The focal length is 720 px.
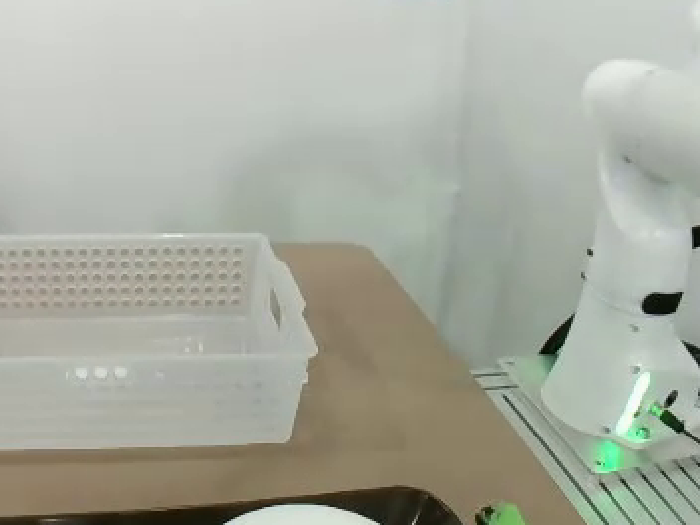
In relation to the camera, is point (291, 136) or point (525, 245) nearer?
point (291, 136)

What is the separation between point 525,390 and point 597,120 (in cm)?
33.7

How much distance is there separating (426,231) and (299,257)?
3.068 ft

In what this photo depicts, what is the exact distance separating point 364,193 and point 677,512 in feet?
3.385

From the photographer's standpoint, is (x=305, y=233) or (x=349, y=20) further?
(x=305, y=233)

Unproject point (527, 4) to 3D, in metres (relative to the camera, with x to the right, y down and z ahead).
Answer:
(0.405, -0.573, 1.516)

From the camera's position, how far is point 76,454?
0.415 m

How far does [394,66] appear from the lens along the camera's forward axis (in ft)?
4.840

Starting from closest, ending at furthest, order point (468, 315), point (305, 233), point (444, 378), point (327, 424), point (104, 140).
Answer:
point (327, 424) < point (444, 378) < point (104, 140) < point (305, 233) < point (468, 315)

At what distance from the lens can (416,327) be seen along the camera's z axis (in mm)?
640

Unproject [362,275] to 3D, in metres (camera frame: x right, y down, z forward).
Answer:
(0.013, 0.013, 0.729)

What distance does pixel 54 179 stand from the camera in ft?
4.374

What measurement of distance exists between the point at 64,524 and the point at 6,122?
3.714 ft

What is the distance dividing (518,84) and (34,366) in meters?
1.397

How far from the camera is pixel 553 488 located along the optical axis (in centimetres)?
45.5

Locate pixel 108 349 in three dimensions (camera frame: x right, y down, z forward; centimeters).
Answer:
(-19.3, 6.8, 55.3)

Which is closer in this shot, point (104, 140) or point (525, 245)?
point (104, 140)

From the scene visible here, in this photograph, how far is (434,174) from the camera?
160.5 cm

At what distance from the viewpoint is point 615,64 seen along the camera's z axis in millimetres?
791

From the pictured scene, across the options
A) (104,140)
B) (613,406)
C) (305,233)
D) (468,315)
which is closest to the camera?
(613,406)

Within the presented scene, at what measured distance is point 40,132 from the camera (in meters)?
1.288

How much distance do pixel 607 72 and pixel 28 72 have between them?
101.1 centimetres

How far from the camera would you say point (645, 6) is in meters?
1.436
